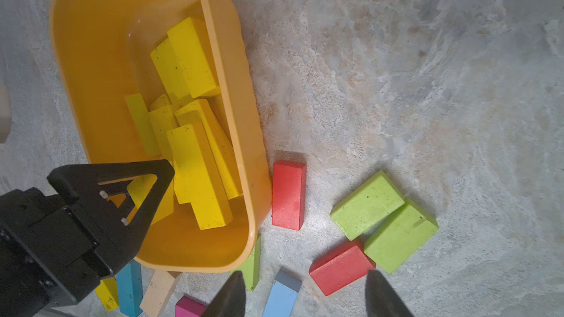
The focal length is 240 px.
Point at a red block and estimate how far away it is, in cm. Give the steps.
Position in the image: (289, 190)
Edge pixels: (287, 228), (289, 161)
Size in pixels = √((289 - 287)² + (228 - 161)²) = 67 px
True size ≈ 6.3 cm
Depth = focal length × true size / size in pixels = 240 × 6.3 / 67 = 22.6 cm
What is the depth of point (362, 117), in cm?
21.1
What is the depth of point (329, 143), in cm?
22.4
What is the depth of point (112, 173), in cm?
17.9
